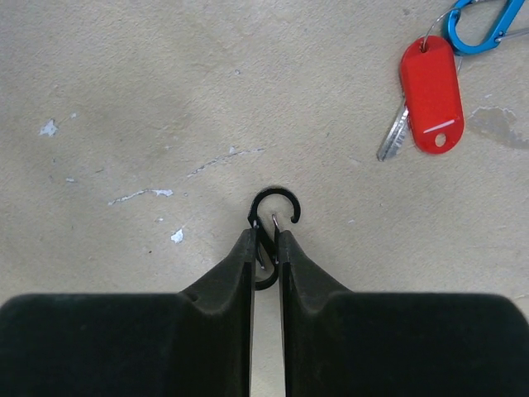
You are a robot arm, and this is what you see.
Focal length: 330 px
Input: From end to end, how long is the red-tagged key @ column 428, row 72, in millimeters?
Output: Roughly 49 mm at its longest.
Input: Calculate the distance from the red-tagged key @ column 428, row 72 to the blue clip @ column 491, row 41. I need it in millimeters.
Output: ~26 mm
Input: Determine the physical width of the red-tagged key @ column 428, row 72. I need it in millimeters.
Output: 22 mm or so.
